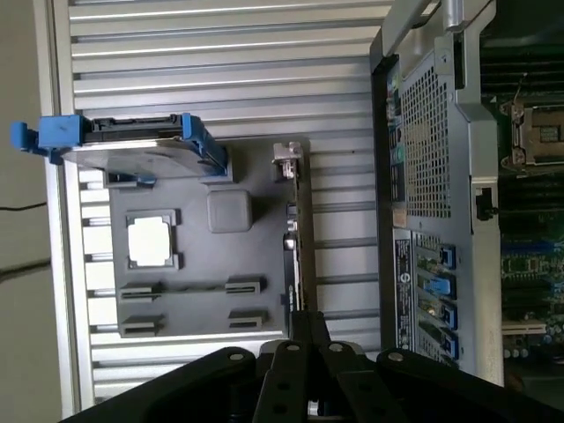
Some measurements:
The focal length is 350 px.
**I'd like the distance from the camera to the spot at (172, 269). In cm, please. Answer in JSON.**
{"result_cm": 36.1}

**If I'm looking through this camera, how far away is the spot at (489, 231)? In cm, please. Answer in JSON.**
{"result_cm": 20.8}

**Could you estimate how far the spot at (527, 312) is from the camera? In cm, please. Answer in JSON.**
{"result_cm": 35.6}

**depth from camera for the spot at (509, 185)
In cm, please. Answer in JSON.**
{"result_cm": 35.3}

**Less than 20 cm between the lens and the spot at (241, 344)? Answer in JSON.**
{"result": false}

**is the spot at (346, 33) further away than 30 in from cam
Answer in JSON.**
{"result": false}

